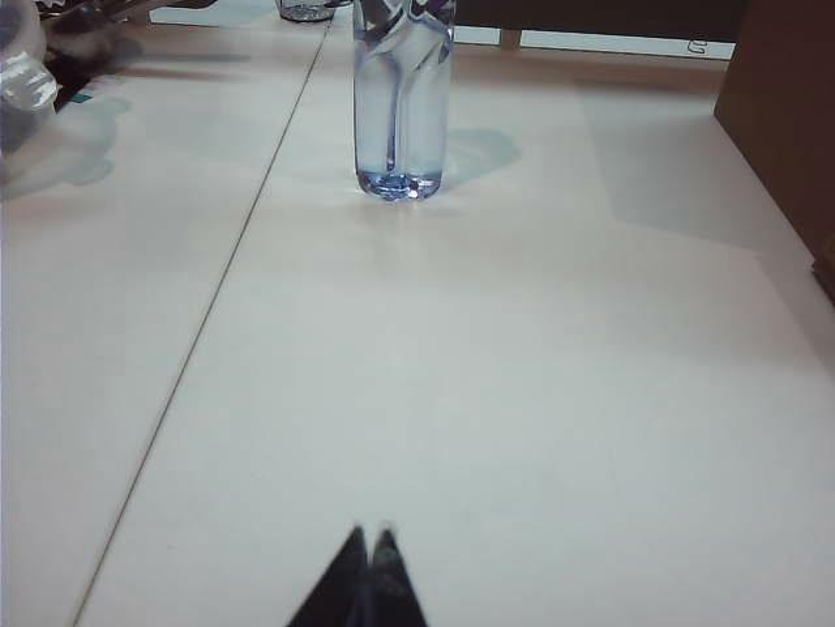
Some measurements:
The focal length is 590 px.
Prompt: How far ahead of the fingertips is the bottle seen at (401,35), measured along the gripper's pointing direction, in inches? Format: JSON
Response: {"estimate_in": 12.3}

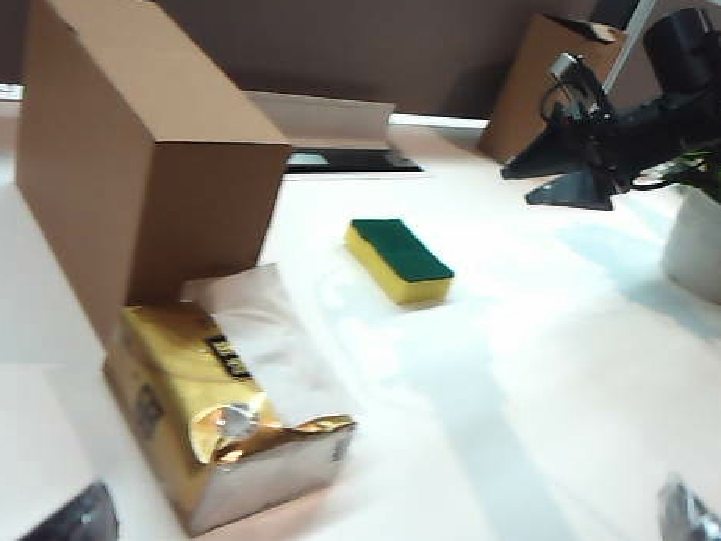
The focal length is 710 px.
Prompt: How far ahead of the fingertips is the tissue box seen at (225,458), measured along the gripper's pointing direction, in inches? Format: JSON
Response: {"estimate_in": 8.2}

